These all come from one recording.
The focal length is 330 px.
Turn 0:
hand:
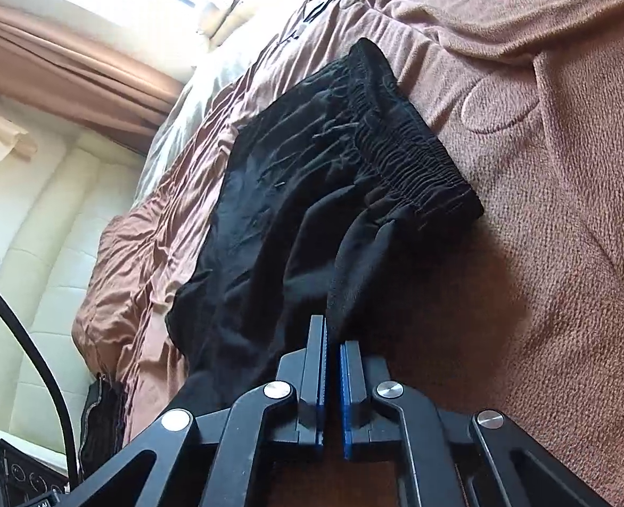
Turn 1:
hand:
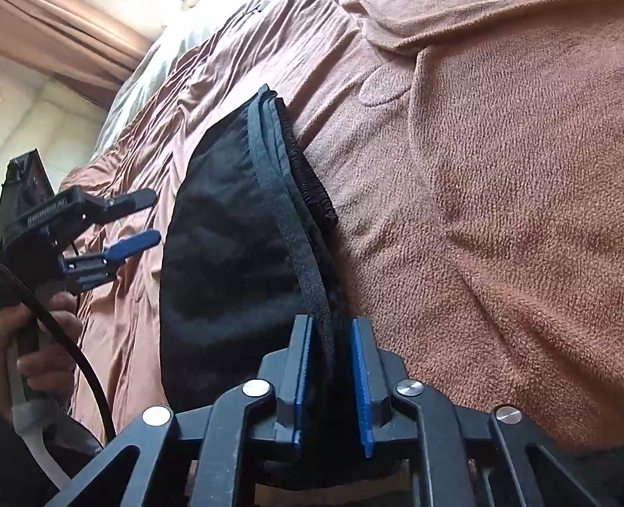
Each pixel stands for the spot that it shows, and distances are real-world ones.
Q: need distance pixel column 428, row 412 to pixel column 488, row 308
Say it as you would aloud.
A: Three inches
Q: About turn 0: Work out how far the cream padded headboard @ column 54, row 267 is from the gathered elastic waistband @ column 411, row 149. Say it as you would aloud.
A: Sixty-four inches
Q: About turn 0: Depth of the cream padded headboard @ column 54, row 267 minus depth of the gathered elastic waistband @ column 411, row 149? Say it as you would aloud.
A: Forty-one inches
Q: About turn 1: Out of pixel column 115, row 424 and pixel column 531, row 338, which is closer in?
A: Pixel column 531, row 338
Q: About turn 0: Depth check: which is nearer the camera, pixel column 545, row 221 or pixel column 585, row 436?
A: Pixel column 585, row 436
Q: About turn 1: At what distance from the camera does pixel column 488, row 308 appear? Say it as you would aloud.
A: Five inches
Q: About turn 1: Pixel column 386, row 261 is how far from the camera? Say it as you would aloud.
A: Seven inches
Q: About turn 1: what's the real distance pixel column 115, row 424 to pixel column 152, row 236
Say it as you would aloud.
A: Eleven inches
